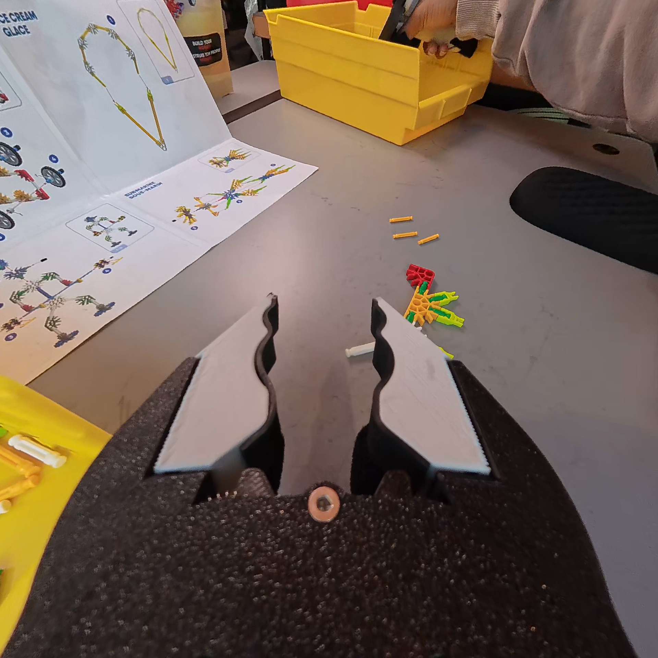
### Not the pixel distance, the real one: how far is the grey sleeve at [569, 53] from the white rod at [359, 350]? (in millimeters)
429 millimeters

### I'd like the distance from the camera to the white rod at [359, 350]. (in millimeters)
197 millimeters

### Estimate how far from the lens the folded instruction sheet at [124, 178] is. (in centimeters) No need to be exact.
30 centimeters

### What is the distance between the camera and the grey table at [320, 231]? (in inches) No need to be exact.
11 inches

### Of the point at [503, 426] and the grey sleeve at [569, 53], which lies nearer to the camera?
the point at [503, 426]

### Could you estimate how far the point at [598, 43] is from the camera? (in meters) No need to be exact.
0.29 meters

